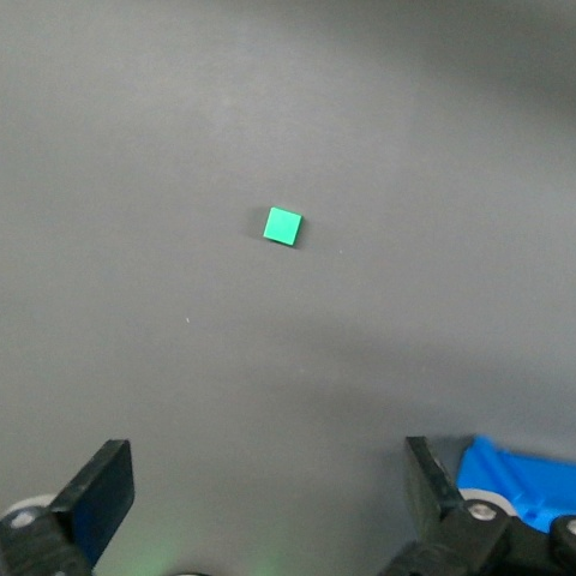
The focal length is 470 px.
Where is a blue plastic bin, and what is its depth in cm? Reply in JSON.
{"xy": [559, 485], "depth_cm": 54.8}
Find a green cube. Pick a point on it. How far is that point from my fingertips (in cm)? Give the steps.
Where the fingertips would meet: at (269, 469), depth ≈ 16.4 cm
Green cube: at (282, 226), depth ≈ 53.4 cm
Forward = object depth - fingertip depth = 53.4 - 16.4 = 37.0 cm
Right of the fingertips ≈ -0.8 cm
Down from the fingertips ≈ -13.9 cm
Straight-line distance = √(forward² + right² + down²) = √(37.0² + (-0.8)² + (-13.9)²) = 39.5 cm
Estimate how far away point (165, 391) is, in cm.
61.3
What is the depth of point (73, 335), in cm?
60.0
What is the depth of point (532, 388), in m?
0.599
